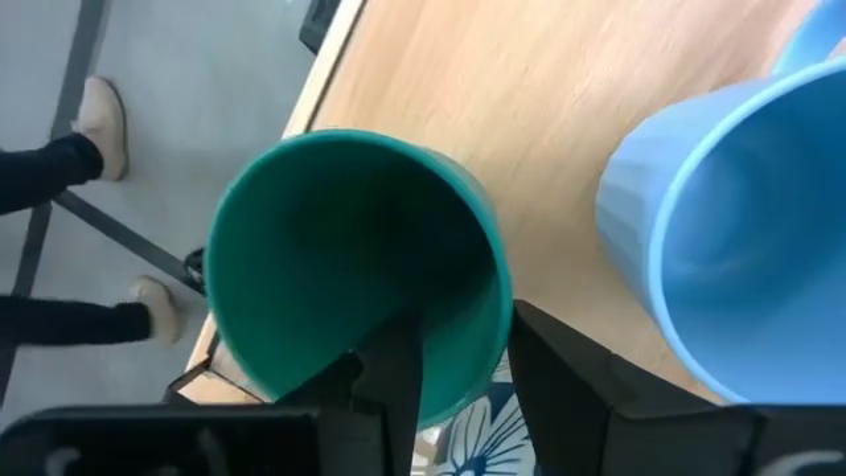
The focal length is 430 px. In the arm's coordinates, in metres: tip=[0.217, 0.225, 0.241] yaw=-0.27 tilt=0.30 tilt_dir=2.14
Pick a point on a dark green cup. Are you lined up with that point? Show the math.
Dark green cup: pixel (357, 265)
Spot straight below the gripper: (493, 255)
Offset right in the picture ≈ -0.047 m
Offset up in the picture ≈ 0.002 m
Picture right, in the arm's axes = (cos(yaw), sin(yaw)) = (cos(-0.27), sin(-0.27)) = (0.964, -0.267)
Picture up, in the arm's axes = (-sin(yaw), cos(yaw)) = (0.267, 0.964)
Move = offset right · picture right + offset up · picture up = -0.047 · (0.964, -0.267) + 0.002 · (0.267, 0.964) = (-0.045, 0.014) m
Goal = tip + move = (0.217, 0.225) + (-0.045, 0.014) = (0.172, 0.239) m
Distance to move = √((-0.045)² + 0.014²) = 0.047 m
Lined up (within 0.02 m)? 0.047 ≥ 0.02, so no
